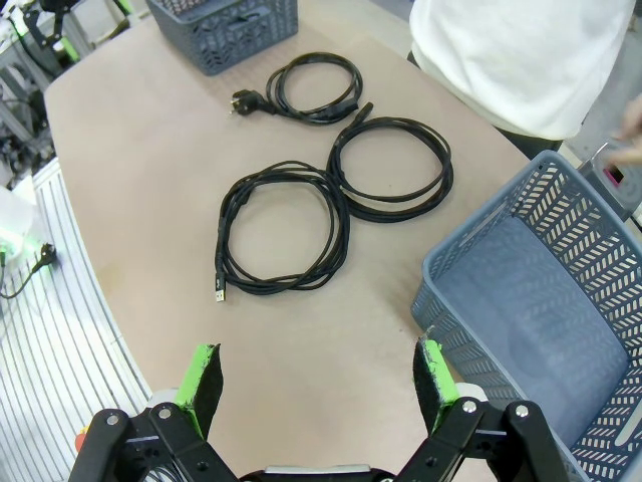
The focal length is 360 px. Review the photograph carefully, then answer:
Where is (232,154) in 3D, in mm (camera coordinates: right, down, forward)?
(-127, -134, 496)

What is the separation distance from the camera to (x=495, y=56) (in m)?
0.416

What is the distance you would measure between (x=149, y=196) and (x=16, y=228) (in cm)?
43.8

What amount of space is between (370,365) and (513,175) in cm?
33.0

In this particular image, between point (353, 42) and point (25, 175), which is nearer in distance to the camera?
point (353, 42)

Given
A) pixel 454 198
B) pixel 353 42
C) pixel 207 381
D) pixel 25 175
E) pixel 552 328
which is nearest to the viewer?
pixel 207 381

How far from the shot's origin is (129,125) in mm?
539

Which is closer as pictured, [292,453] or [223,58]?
[292,453]

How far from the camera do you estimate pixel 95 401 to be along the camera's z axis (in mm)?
501

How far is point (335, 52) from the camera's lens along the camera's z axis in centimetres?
57.4

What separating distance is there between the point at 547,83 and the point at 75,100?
0.848m

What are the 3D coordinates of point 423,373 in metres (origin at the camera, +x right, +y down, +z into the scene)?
(0.036, 0.044, 0.118)

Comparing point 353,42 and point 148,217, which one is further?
point 353,42

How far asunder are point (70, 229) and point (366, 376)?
0.657 m

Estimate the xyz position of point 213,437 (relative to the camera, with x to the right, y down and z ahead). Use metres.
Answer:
(-0.120, 0.211, 0.354)

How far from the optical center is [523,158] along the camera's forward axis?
1.545 feet

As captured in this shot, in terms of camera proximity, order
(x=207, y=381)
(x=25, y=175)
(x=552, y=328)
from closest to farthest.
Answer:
(x=207, y=381), (x=552, y=328), (x=25, y=175)

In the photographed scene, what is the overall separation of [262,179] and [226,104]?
0.184 metres

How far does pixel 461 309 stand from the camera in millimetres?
390

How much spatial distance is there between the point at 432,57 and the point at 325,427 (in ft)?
1.773

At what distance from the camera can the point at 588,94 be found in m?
0.378

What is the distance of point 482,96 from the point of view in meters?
0.468

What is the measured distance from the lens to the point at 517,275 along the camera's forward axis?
40.2cm
